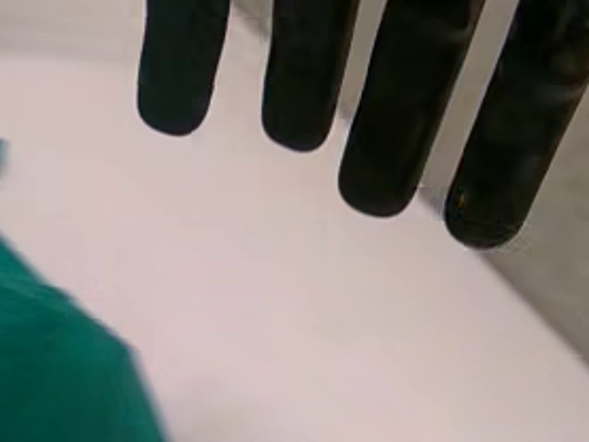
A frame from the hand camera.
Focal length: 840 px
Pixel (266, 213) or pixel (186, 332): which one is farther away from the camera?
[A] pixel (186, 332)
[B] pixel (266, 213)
[B] pixel (266, 213)
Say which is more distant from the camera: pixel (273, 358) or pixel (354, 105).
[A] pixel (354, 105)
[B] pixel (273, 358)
[A] pixel (354, 105)
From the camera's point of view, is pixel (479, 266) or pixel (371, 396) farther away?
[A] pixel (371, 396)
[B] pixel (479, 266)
[B] pixel (479, 266)
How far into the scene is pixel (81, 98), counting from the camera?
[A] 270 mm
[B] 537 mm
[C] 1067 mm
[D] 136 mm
[B] 537 mm
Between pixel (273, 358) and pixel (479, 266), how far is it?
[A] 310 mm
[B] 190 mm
[A] 310 mm
